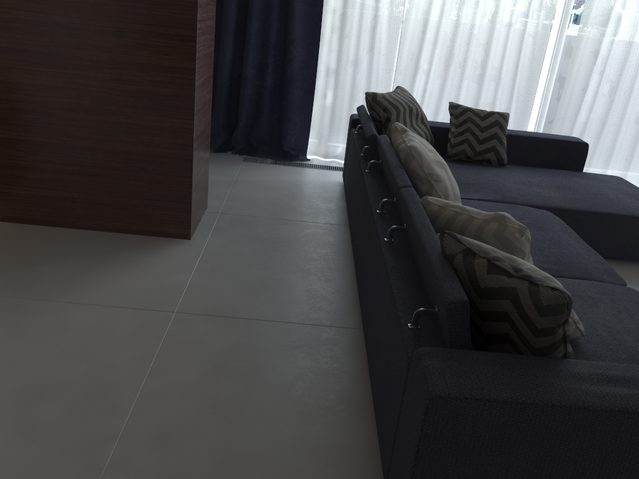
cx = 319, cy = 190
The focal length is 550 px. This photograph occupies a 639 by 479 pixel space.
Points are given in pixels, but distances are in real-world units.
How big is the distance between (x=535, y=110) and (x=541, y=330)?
11.6ft

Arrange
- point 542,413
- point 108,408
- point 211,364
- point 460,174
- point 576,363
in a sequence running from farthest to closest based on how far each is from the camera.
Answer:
point 460,174
point 211,364
point 108,408
point 576,363
point 542,413

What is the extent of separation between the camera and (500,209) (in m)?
2.81

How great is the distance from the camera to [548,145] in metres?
3.74

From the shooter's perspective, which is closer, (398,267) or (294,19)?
(398,267)

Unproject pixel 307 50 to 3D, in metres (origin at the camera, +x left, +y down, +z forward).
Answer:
(0.09, -1.04, 4.11)

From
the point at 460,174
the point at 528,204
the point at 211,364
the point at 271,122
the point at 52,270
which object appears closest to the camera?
the point at 211,364

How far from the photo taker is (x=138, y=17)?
2450 mm

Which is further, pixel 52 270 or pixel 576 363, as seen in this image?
pixel 52 270

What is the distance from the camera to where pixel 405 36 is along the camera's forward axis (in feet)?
13.5

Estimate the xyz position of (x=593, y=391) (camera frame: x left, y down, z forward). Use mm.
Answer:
(-589, 432, 1184)

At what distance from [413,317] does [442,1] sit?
3.17 m

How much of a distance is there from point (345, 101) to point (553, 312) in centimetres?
325

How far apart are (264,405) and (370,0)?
3.16 metres

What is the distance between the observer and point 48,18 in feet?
8.04

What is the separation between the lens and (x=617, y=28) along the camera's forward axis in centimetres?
405

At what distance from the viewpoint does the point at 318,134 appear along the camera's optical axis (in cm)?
443

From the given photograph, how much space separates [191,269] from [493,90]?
2.83 metres

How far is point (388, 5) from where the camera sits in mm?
4050

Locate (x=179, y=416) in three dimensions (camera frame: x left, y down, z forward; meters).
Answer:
(0.42, 0.69, 1.67)

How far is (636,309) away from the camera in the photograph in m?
1.98

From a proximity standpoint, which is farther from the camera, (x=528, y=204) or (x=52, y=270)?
(x=528, y=204)

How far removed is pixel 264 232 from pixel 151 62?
1.06 m
